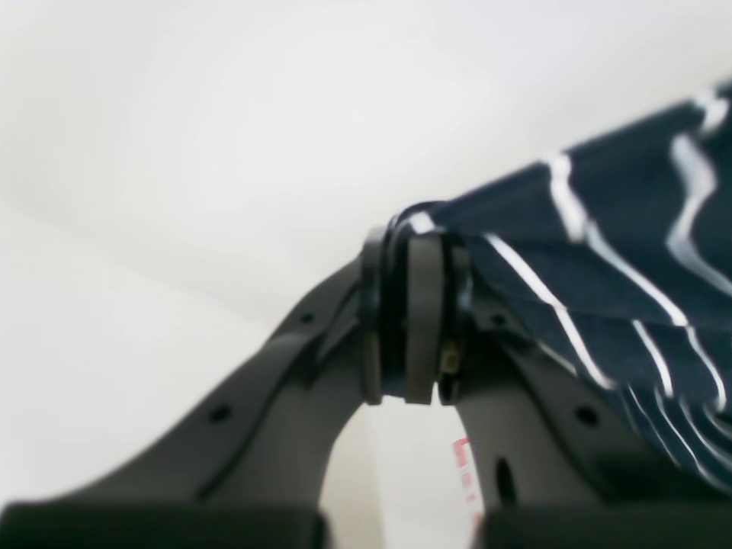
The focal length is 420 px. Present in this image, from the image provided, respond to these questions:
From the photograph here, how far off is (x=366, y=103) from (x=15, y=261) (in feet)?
1.534

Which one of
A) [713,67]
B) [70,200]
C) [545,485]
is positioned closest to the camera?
[545,485]

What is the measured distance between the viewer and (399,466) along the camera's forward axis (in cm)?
61.8

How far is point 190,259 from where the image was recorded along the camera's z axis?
662 mm

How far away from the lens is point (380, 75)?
1.458ft

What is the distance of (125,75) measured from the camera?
0.451 metres

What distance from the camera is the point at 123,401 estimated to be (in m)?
0.571

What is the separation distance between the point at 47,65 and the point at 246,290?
383 mm

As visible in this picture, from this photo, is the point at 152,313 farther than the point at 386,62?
Yes

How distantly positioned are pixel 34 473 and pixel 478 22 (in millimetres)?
655

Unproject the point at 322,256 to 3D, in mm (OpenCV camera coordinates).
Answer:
(-65, -28, 657)

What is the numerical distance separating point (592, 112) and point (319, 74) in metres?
0.311

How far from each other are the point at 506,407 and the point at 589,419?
16 millimetres

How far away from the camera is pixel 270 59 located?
438 mm

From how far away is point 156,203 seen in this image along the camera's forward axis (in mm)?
575

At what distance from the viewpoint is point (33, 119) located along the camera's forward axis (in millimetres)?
485

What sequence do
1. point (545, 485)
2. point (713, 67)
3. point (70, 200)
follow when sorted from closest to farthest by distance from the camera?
point (545, 485) → point (713, 67) → point (70, 200)

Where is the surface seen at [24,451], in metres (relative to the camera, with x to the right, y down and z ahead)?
(-0.361, 0.189, 0.473)

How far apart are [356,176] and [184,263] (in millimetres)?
312

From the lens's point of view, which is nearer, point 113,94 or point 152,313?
point 113,94

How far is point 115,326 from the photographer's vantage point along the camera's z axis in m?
0.601

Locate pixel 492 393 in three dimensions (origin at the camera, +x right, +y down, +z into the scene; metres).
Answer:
(0.026, 0.024, 0.081)
